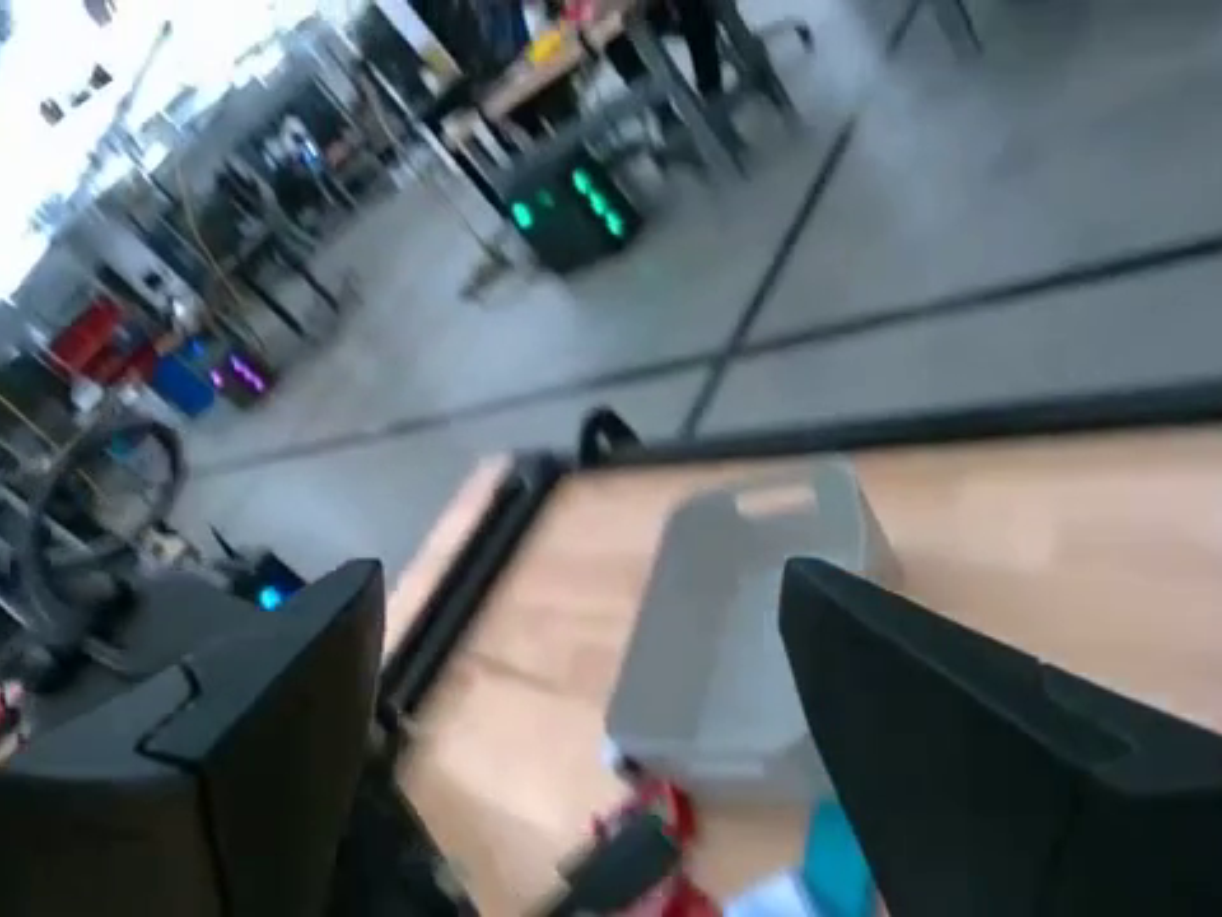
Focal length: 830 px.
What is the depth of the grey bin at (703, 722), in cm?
50.9
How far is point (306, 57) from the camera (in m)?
5.310
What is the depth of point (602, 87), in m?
3.580
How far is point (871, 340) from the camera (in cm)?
216.4
